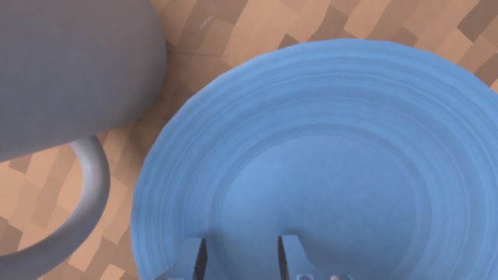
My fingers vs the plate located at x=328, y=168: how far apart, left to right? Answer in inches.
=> right: 1.7 inches
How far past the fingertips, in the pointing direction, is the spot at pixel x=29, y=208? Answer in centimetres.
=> 2.3 centimetres
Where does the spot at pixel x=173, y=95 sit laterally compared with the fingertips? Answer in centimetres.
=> left: 3.4 centimetres
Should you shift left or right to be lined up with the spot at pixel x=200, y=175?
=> left
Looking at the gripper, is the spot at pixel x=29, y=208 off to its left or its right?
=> left
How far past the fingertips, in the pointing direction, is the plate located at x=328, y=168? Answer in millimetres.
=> 13 millimetres
